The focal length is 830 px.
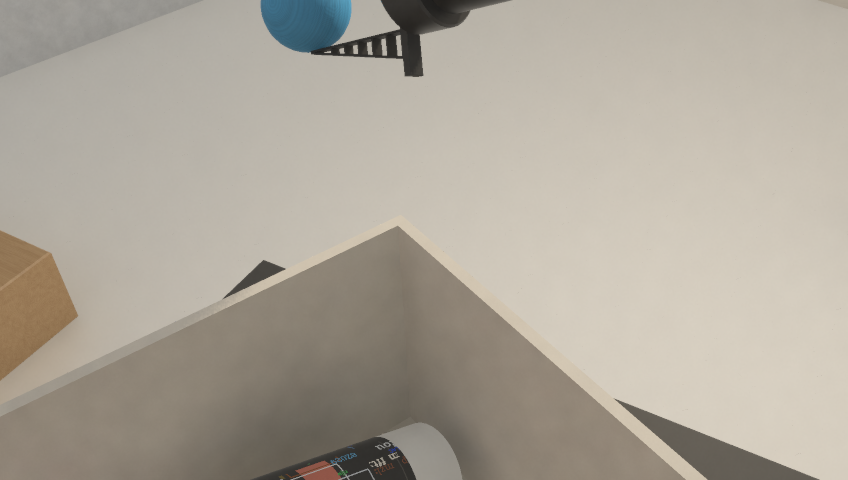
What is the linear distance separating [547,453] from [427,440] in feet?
0.352

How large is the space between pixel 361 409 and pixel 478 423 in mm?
112

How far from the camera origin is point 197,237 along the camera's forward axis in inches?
87.30

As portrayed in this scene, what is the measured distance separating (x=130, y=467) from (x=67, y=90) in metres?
2.589

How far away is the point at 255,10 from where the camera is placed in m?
3.265

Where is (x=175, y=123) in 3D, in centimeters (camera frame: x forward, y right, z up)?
(265.3, -79.5, 37.3)

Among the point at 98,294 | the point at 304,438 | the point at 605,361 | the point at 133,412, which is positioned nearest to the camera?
the point at 133,412

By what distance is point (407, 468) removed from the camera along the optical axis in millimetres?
585

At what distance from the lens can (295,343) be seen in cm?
58.3

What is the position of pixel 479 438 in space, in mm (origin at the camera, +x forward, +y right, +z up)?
(619, 41, -148)

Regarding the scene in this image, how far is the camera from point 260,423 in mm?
606

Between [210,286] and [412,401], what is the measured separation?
1.464 meters

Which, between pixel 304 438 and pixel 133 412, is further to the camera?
pixel 304 438

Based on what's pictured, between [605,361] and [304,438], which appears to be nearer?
[304,438]

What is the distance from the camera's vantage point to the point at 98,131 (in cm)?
263.0

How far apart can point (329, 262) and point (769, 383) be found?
1.498 metres

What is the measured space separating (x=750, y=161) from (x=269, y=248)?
1394 millimetres

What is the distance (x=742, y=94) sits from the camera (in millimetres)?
2683

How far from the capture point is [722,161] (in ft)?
7.900

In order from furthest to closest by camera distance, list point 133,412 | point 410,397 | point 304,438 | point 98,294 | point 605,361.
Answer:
point 98,294, point 605,361, point 410,397, point 304,438, point 133,412

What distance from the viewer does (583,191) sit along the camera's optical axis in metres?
2.320

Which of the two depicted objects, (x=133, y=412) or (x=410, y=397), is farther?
(x=410, y=397)

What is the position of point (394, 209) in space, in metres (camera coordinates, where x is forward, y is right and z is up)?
(2.284, -0.081, 0.084)
